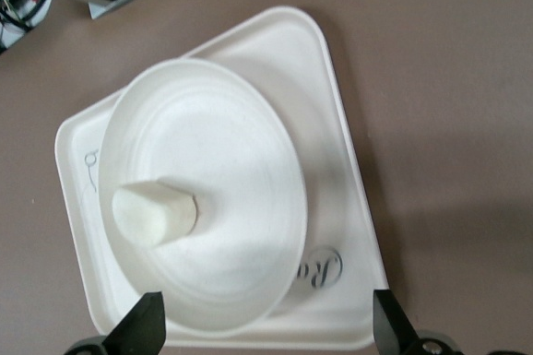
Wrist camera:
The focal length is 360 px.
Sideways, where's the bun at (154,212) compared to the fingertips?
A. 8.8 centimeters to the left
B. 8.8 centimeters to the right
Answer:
A
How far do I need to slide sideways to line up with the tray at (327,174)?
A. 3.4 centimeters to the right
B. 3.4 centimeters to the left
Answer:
A
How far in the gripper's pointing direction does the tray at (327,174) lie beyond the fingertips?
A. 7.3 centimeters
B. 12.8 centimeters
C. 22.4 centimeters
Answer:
A
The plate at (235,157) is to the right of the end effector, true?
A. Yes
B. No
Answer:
B
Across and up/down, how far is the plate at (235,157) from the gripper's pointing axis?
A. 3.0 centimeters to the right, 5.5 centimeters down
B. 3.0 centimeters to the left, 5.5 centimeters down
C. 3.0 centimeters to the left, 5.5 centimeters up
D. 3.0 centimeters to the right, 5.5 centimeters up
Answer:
C
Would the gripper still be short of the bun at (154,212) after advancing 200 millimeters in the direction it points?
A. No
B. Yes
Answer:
A
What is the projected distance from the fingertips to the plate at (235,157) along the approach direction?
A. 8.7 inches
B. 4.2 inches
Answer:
B
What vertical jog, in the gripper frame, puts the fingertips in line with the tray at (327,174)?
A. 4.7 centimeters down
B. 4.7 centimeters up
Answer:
B
